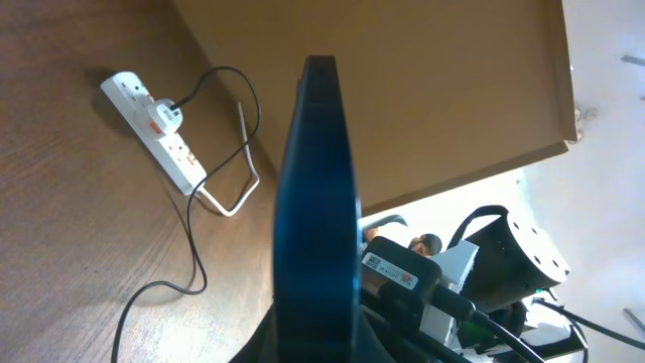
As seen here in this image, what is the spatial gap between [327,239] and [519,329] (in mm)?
303

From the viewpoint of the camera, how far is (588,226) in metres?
2.674

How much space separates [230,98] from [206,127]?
205mm

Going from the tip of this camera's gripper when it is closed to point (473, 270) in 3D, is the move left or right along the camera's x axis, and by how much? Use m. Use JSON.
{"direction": "right", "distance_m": 0.113}

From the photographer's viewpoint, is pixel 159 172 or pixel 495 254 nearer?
pixel 495 254

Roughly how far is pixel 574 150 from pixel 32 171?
304.1 cm

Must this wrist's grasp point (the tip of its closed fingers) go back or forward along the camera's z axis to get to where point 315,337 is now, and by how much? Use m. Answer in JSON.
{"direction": "back", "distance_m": 0.032}

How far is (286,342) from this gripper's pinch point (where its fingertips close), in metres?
0.033

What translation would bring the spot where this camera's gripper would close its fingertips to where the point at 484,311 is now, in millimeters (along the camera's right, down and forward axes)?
(123, 64, 150)

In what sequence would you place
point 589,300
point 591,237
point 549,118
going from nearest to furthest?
point 549,118, point 591,237, point 589,300

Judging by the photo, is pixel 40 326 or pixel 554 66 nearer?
pixel 40 326

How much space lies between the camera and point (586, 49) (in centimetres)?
213.8

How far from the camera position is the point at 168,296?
1.411ft

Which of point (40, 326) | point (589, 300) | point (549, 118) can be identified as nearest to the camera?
point (40, 326)

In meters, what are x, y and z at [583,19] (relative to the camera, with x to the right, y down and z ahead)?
(1.655, -1.036, 2.063)

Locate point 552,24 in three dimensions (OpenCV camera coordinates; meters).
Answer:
(0.515, -0.353, 0.725)

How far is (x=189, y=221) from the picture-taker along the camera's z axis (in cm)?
52.8

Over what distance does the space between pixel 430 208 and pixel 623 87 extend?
1.532m

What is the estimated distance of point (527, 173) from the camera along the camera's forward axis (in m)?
2.554

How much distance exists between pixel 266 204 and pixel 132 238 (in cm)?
42.2

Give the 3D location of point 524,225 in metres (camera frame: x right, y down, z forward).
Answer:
(0.153, 0.033, 0.247)

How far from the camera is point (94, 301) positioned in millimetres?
338

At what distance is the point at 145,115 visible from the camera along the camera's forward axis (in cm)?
46.7

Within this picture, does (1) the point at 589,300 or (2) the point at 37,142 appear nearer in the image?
(2) the point at 37,142

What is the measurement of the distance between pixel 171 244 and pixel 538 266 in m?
0.445

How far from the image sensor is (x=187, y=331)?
43.9cm

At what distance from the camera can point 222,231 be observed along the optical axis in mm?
601
